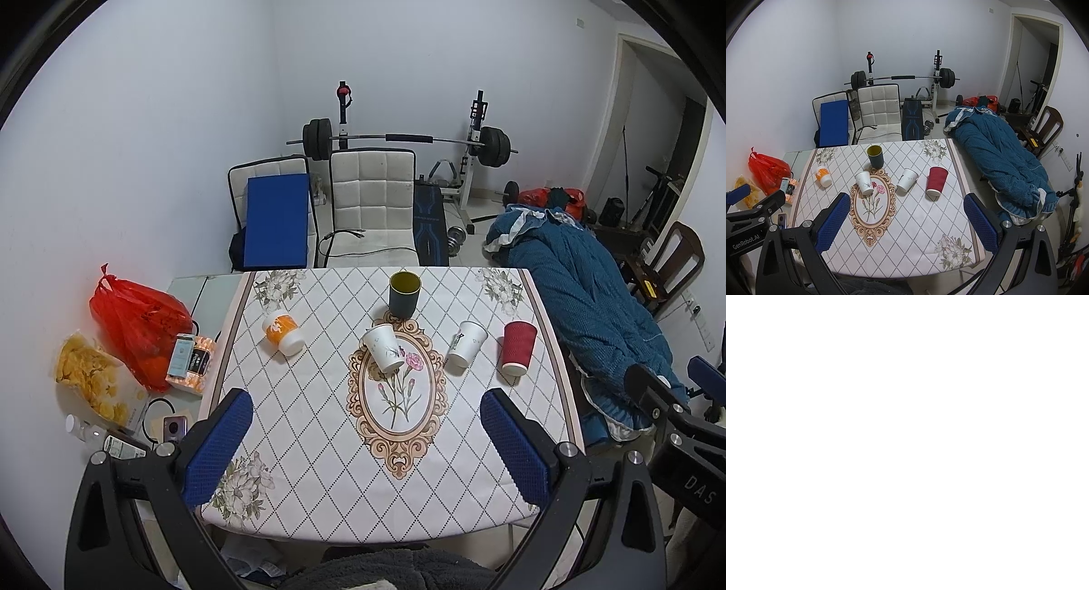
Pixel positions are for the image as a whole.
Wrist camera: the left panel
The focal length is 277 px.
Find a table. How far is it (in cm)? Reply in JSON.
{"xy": [317, 454], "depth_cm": 49.3}
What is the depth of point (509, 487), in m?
0.422
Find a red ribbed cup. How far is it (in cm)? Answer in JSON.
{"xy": [518, 348], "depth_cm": 57.2}
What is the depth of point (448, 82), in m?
1.635
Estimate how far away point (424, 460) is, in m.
0.479
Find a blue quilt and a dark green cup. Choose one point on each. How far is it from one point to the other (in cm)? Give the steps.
Blue quilt: at (581, 295), depth: about 119.4 cm
Dark green cup: at (404, 294), depth: about 62.0 cm
Difference across the image: about 112.8 cm
Depth difference = 119.4 - 62.0 = 57.4 cm
Straight-line distance = sqrt(difference across the image^2 + depth difference^2) = sqrt(112.8^2 + 57.4^2) = 126.6 cm
